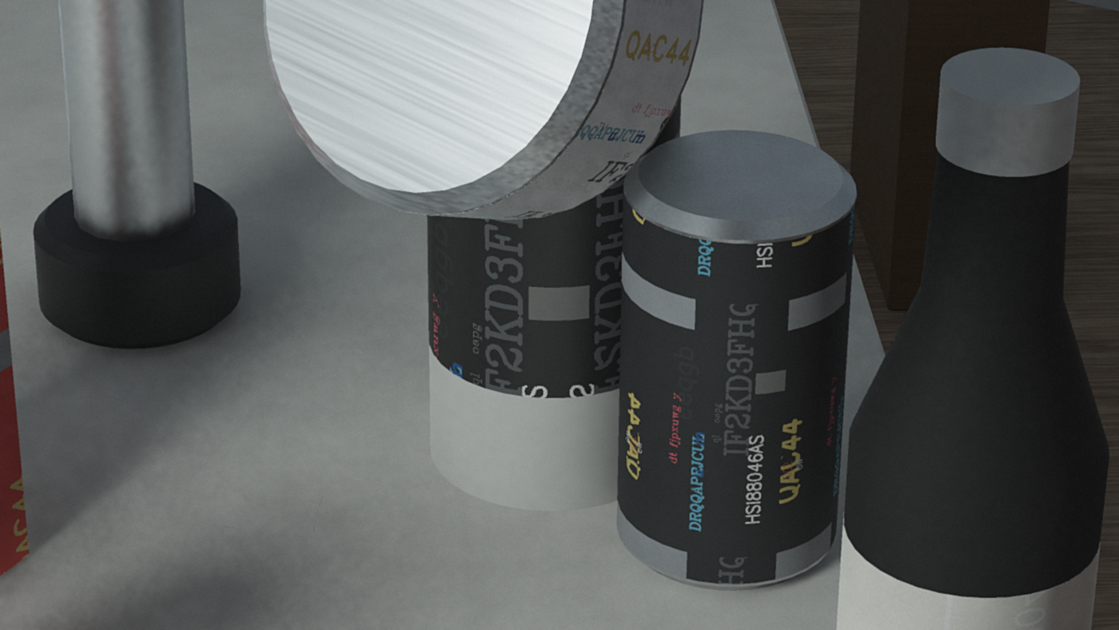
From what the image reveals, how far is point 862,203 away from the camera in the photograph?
116.93 inches

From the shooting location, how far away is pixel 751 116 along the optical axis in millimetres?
1192

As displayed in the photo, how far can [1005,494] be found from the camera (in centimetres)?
68.8

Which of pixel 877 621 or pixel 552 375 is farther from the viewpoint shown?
pixel 552 375

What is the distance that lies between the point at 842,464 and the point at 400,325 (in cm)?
16.7

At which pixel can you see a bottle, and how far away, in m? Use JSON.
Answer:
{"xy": [983, 384], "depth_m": 0.684}

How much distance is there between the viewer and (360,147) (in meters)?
0.586

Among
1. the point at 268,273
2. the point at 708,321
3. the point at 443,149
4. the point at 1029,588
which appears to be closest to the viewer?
the point at 443,149

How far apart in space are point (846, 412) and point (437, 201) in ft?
1.437

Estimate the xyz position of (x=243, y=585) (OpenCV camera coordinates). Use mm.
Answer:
(-93, 79, 906)

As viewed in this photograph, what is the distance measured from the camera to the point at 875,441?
701 millimetres

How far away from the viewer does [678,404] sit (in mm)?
876

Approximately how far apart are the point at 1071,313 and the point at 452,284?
198.2 cm

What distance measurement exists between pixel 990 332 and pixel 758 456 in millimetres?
205

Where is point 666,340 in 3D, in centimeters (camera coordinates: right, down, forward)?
(3.0, 0.7, 86.9)

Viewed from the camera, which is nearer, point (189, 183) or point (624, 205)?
point (624, 205)

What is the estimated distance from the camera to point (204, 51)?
1.242 metres

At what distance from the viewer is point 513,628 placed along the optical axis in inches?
34.96
